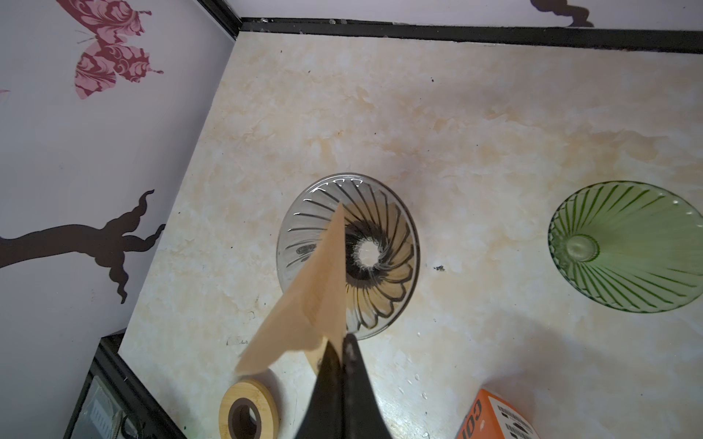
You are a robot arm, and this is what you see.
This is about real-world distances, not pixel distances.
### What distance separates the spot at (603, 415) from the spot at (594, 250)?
14.8cm

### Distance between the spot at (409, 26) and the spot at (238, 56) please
36.0cm

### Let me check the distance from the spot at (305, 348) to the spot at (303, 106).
41.9cm

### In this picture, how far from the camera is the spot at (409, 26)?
40.2cm

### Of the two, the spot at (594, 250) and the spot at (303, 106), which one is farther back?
The spot at (303, 106)

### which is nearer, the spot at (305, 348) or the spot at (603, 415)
The spot at (305, 348)

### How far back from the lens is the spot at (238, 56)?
53.3cm

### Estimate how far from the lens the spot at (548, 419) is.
25.0cm

